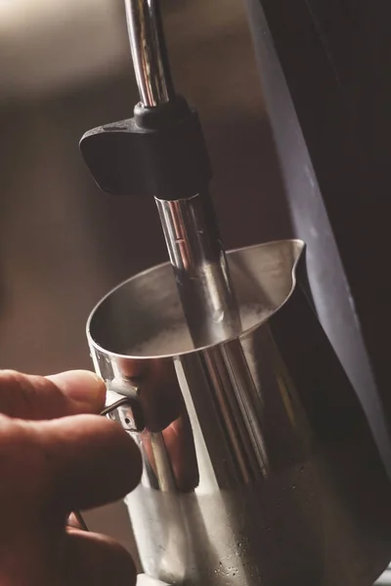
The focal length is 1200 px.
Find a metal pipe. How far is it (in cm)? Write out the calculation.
Position in the image: (200, 268)
Edge pixels: (183, 199), (218, 342)
Span in pixels = √((218 − 183)² + (342 − 199)²) = 147 px
Actual span ≈ 5.2 cm
Distance from the camera = focal length × actual span ÷ span in pixels = 1200 × 5.2 ÷ 147 = 42.4 cm
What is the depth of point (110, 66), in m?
0.521
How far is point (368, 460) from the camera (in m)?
0.422
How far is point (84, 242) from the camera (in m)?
0.559
